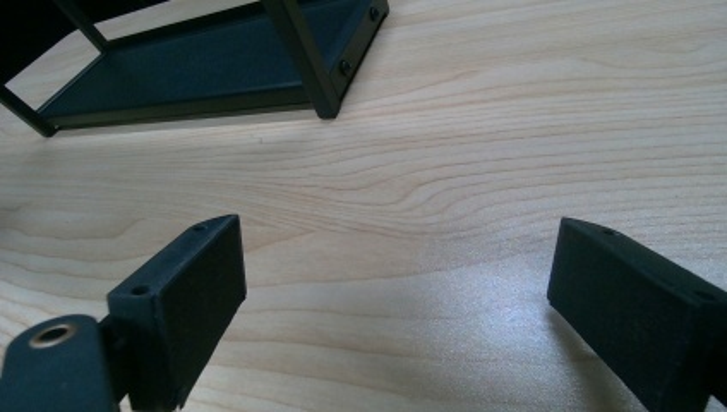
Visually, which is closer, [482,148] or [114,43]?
[482,148]

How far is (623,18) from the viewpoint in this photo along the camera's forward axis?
0.407 feet

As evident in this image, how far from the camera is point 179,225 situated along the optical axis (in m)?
0.132

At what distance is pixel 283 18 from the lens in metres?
0.113

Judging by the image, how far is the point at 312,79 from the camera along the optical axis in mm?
128

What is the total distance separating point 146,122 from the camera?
0.192 m

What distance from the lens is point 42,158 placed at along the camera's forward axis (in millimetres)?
209

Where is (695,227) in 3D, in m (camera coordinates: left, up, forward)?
(-0.069, -0.005, 0.077)

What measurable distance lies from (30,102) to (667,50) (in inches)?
15.39

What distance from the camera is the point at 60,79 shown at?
0.298 meters

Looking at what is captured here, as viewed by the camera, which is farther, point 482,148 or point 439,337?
point 482,148

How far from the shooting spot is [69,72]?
0.302 m

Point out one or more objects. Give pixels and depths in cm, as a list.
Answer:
- black two-tier metal rack (213,69): 17.5 cm

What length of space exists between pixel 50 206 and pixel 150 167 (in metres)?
0.054

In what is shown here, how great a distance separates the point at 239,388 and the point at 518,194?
0.084m

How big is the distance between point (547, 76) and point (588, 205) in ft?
0.170

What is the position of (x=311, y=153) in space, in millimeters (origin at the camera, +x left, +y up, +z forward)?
(18, 18, 133)
